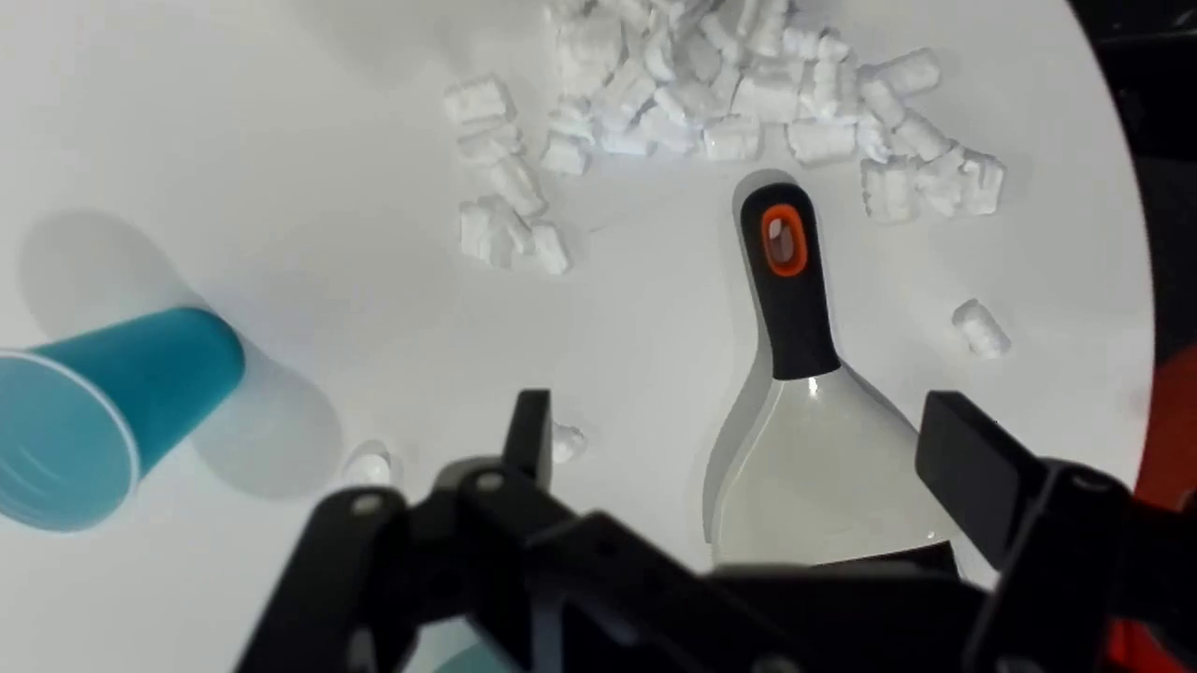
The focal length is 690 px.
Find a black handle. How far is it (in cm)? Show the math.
Position in the image: (779, 232)
Opposite edges: (770, 185), (806, 378)
Apparent size = √((806 - 770)² + (378 - 185)²) = 196 px
True size ≈ 10.4 cm
Depth = focal length × true size / apparent size = 690 × 10.4 / 196 = 36.6 cm
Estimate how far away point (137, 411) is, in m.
0.32
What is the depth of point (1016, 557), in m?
0.09
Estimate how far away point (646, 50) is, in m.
0.34
